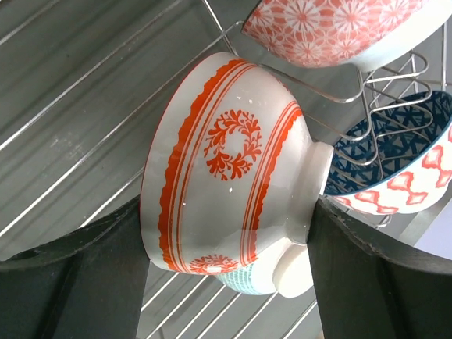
To get the mint green bowl seen at [258, 280] over to the coral-patterned bowl seen at [347, 4], would it have to move closer to the camera or farther from the camera? Answer: Closer.
To get to the coral-patterned bowl seen at [347, 4] in this view, which way must the mint green bowl seen at [258, 280] slide, left or right? Answer: Right.
Going by the picture alone, is the mint green bowl seen at [258, 280] up or down from the coral-patterned bowl seen at [347, 4]? One word. Answer: Down.
